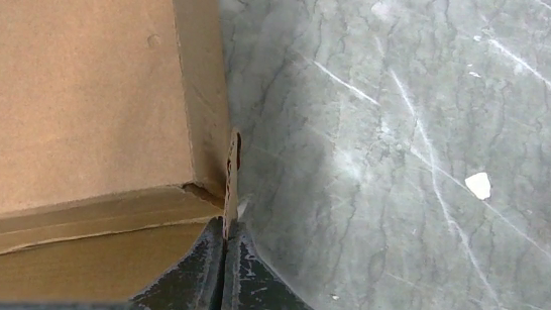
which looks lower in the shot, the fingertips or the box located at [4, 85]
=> The fingertips
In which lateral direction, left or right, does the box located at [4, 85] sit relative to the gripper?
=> Left
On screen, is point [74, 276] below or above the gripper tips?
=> Below
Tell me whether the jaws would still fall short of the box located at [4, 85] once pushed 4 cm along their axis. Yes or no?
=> No
